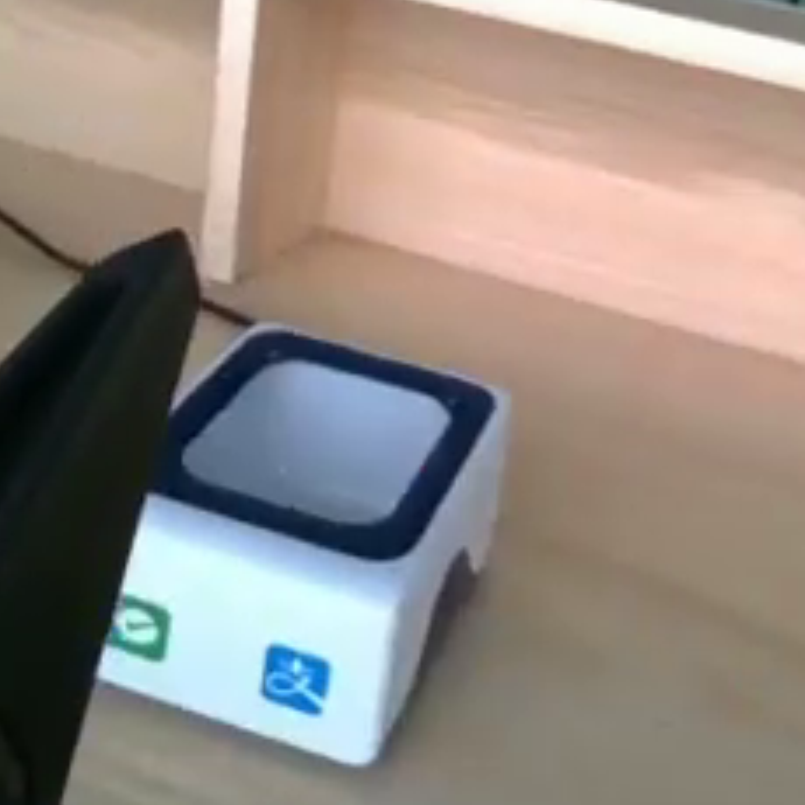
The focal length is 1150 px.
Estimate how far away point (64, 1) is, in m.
0.660
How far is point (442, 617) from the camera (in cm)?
37.3
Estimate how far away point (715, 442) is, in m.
0.529
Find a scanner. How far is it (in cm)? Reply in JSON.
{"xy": [313, 540], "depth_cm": 30.8}
